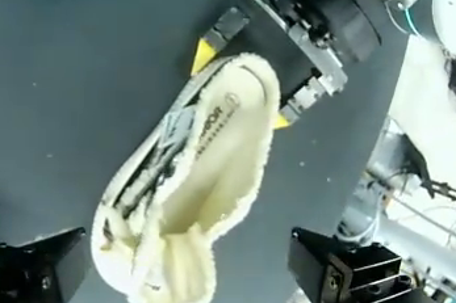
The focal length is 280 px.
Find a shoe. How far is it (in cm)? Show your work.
Pixel: (228, 97)
Edge pixels: (131, 156), (249, 207)
Span in pixels = sqrt((249 - 131)^2 + (207 - 156)^2) = 129 px
Physical span ≈ 10.8 cm
Depth = focal length * physical span / span in pixels = 280 * 10.8 / 129 = 23.4 cm
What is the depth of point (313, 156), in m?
0.32
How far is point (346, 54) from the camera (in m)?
0.20
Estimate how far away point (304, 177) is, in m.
0.32
